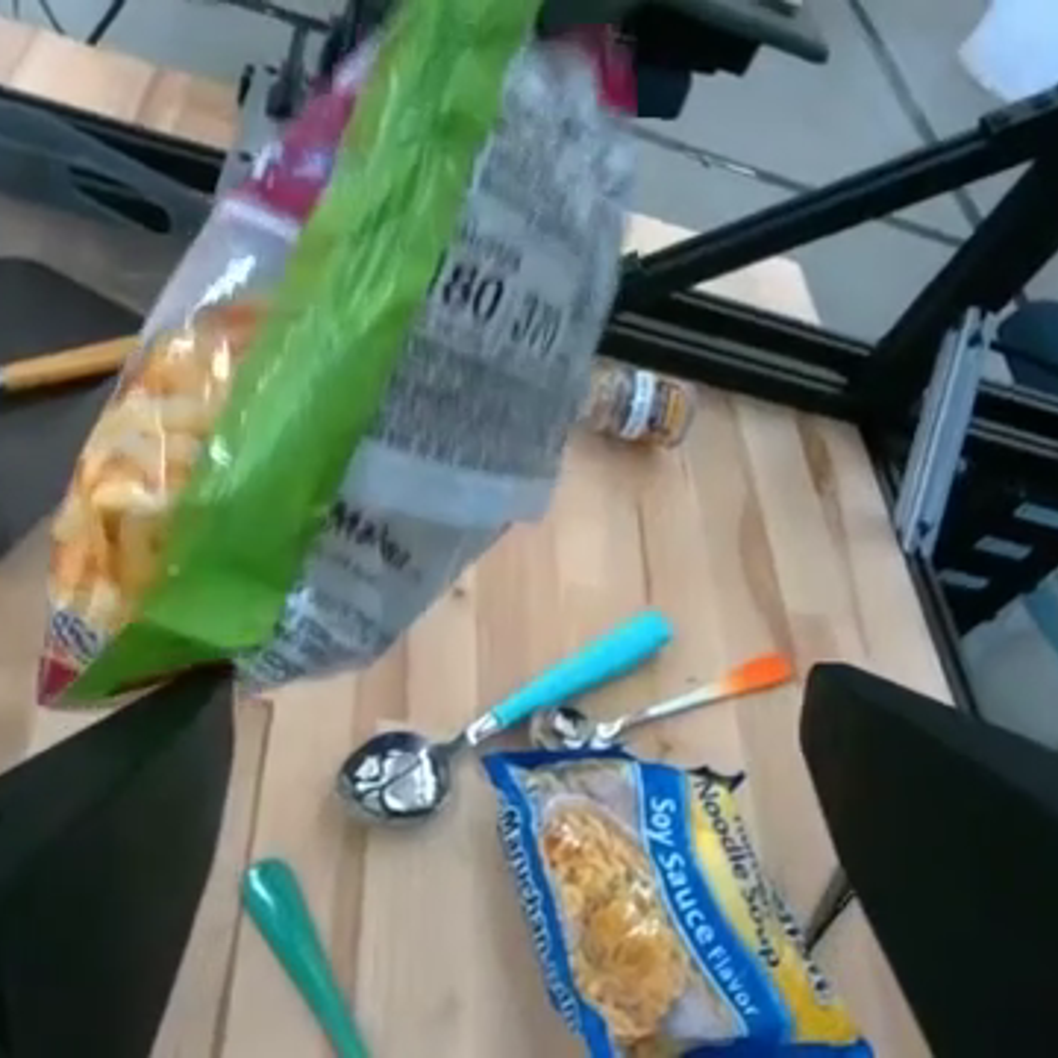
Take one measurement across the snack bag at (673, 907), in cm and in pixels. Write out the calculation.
Physical size ≈ 9.0 cm
Opposite edges: (544, 972), (760, 865)
Size in pixels = √((760 - 544)² + (972 - 865)²) = 241 px
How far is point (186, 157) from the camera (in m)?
0.57
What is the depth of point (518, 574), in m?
0.47
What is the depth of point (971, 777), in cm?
7.8
